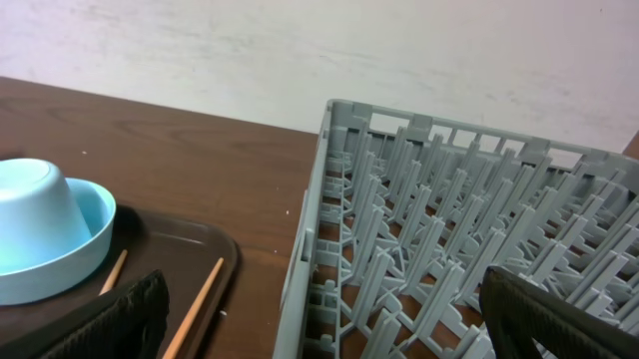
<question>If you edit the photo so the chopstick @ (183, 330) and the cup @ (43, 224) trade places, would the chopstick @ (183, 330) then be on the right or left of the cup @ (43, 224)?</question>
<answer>left</answer>
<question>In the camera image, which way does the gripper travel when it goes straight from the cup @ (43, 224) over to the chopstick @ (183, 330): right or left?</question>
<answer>right</answer>
